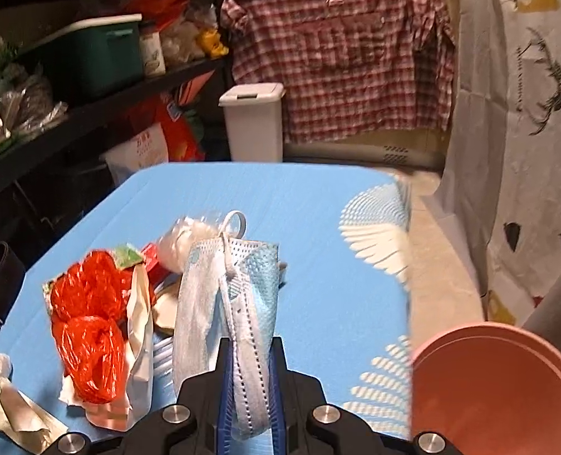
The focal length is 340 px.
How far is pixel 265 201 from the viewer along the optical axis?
48.8cm

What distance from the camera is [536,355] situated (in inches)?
11.38

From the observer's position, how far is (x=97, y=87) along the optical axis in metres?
0.563

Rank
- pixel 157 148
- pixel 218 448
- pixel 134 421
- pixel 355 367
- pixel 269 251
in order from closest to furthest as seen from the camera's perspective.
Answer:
pixel 218 448
pixel 269 251
pixel 134 421
pixel 355 367
pixel 157 148

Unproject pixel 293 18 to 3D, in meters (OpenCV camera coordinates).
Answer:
(0.062, -0.748, 1.050)

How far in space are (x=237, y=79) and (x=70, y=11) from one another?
2.188 ft

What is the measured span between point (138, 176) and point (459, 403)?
2.128 ft

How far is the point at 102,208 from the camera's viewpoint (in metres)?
0.506

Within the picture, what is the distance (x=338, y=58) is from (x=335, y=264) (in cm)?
99.5

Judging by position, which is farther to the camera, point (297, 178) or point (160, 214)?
point (297, 178)

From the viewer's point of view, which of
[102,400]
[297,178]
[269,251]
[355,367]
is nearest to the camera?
[269,251]

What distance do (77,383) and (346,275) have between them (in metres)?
0.268

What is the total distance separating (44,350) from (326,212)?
380 millimetres

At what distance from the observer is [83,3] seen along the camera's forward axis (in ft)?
2.154

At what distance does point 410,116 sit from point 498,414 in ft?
3.435

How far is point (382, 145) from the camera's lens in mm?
1327

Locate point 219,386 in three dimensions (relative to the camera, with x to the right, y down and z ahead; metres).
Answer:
(-0.017, 0.044, 0.087)

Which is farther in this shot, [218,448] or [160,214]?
[160,214]

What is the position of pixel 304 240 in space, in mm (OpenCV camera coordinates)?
(29, 15, 405)

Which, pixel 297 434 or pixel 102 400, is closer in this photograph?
pixel 297 434

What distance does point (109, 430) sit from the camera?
20.3cm

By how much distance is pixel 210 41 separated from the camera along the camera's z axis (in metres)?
1.097

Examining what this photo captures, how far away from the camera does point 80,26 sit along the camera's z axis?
472mm
